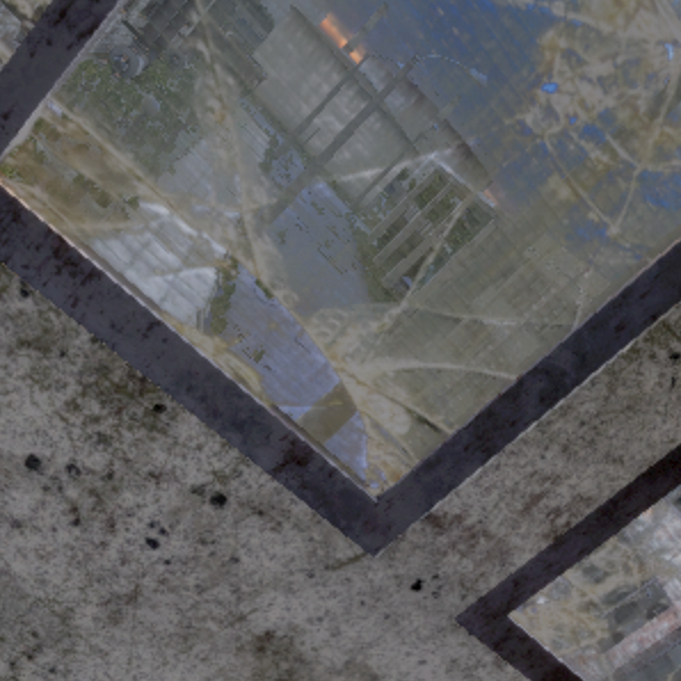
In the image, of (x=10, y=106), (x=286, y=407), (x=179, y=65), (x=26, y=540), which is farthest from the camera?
(x=179, y=65)

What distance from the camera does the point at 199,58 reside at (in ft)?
193

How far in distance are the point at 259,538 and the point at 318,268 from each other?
35.4 meters

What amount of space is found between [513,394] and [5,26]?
23.3 m

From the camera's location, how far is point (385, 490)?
1.16 meters

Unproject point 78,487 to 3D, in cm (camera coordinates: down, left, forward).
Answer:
(23, 39, 112)

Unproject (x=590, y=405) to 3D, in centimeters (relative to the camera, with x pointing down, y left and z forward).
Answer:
(11, -39, 111)

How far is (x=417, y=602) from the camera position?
1218 mm

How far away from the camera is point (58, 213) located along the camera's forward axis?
15105mm

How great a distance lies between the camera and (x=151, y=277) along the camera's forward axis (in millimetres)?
18240

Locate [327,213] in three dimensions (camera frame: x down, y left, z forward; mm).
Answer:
(-8511, 689, 55184)

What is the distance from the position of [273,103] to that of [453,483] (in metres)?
75.2

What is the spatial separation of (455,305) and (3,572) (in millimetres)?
7770

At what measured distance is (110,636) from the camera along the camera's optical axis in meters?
1.21

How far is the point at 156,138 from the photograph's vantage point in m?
28.0

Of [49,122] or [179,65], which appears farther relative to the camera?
[179,65]

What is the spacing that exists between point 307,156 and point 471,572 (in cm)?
7409

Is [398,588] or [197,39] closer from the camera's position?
[398,588]

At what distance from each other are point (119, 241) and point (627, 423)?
18.2m

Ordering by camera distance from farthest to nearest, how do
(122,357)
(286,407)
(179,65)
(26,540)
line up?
(179,65)
(286,407)
(26,540)
(122,357)

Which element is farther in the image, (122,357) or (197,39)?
(197,39)

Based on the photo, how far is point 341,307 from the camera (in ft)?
111

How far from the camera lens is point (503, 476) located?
1.14 m
